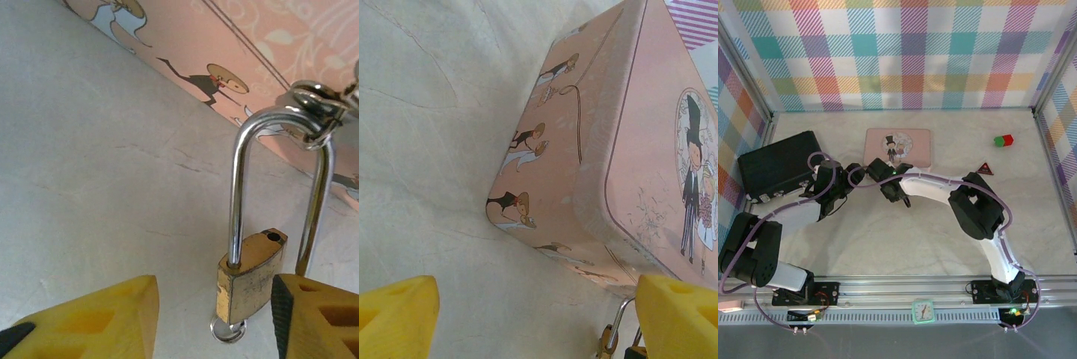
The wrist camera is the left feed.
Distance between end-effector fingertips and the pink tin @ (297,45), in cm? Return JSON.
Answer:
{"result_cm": 7.3}
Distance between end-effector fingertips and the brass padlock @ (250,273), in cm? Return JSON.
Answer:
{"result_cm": 1.3}
